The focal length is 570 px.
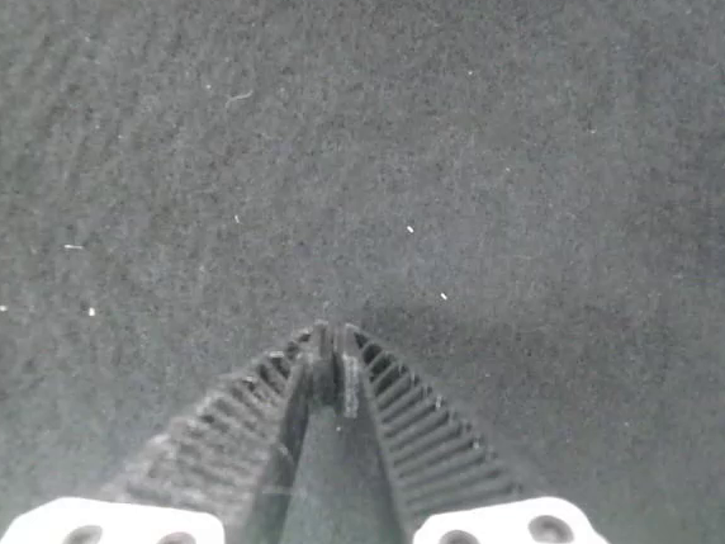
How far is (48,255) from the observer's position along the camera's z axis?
0.434 ft

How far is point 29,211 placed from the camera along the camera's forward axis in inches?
5.19

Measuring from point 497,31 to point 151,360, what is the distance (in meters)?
0.114

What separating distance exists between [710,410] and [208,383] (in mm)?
121

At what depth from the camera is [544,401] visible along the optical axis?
14.0 cm

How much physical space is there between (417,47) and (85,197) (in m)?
0.086

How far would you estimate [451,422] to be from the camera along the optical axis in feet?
0.327

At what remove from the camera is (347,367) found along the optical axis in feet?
0.373

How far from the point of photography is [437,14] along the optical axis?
139 mm

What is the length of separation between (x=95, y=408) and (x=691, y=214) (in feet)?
0.491

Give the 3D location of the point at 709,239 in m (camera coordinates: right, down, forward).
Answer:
(0.086, -0.008, 0.143)

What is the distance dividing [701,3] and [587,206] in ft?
0.200

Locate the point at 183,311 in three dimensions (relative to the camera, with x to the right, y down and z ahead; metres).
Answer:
(-0.041, 0.009, 0.134)

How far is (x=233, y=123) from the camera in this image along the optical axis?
0.135m

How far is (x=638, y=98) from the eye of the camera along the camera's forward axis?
14.3cm

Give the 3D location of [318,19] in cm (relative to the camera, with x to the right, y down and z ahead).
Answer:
(-1.1, -6.1, 13.7)

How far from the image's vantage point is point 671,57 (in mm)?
144

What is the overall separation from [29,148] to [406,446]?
0.107 metres
